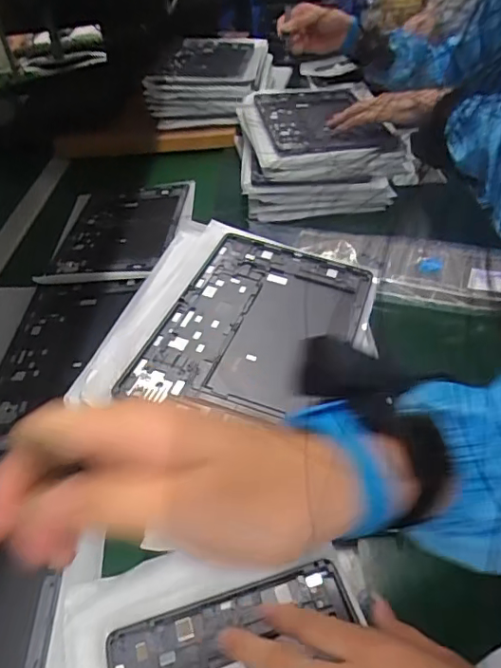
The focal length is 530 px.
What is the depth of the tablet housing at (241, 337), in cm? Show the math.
Opposite edges: (112, 394), (371, 273)
True size ≈ 26.3 cm
Apparent size = √((371 − 112)² + (394 − 273)²) = 286 px
Depth = focal length × true size / apparent size = 530 × 26.3 / 286 = 48.7 cm
